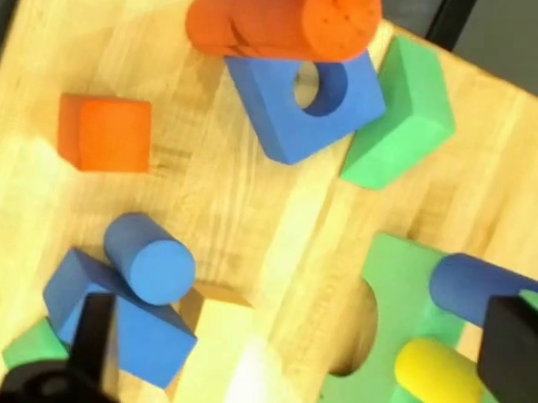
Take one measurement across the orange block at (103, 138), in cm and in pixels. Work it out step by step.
Actual size ≈ 3.7 cm
Edge pixels: (102, 171), (106, 97)
Apparent size = √((106 - 102)² + (171 - 97)²) = 74 px
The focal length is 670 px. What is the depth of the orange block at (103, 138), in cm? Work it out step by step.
Depth = focal length × actual size / apparent size = 670 × 3.7 / 74 = 33.5 cm
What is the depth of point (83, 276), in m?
0.376
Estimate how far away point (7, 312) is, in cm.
42.9
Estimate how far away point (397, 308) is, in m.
0.453
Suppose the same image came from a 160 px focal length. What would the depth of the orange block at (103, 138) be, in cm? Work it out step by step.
Depth = focal length × actual size / apparent size = 160 × 3.7 / 74 = 8.0 cm
